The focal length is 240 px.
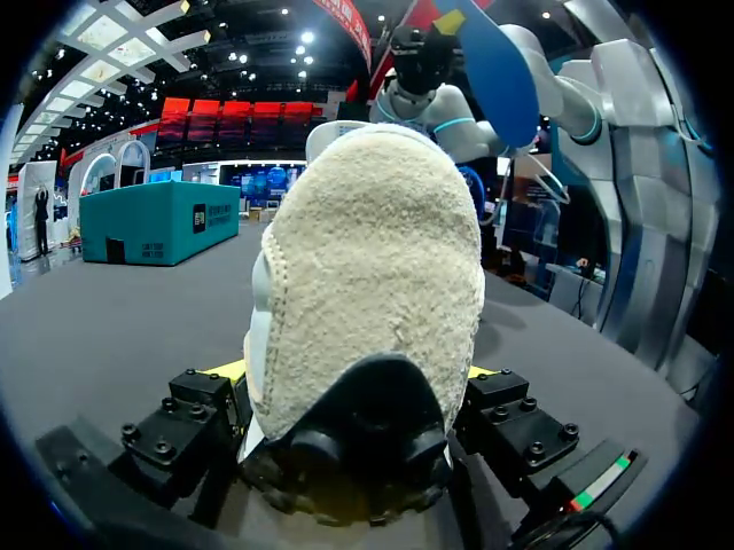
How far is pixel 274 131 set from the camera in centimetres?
540.1

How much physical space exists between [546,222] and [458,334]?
9.174ft

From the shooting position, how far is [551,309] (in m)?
0.28

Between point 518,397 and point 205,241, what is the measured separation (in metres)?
0.54

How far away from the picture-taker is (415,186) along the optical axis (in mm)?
58

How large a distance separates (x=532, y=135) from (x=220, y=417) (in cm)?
34.0

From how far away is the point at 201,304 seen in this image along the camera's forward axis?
0.696 feet

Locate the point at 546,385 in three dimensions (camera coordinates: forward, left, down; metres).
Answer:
(0.128, -0.141, 0.084)

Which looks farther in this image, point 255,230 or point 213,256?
point 255,230

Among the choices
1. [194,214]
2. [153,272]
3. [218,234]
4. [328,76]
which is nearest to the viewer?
[153,272]

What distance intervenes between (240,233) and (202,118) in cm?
718.0

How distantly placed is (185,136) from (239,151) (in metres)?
1.96

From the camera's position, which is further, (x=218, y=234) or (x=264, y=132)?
(x=264, y=132)

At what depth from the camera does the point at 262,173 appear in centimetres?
568.8

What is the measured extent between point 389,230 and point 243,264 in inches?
14.40

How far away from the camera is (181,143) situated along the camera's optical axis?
4.81 metres

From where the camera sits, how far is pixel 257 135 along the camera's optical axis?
17.505 ft

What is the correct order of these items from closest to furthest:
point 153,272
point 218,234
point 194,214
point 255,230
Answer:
point 153,272
point 194,214
point 218,234
point 255,230

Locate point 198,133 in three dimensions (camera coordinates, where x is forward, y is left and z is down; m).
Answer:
(4.870, 4.521, -3.976)

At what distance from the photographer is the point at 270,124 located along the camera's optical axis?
5.31 m

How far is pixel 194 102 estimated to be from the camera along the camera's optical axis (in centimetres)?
444.8

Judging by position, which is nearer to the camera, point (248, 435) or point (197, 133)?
point (248, 435)

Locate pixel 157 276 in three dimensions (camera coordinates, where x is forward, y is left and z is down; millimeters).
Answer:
(262, 291, 3)
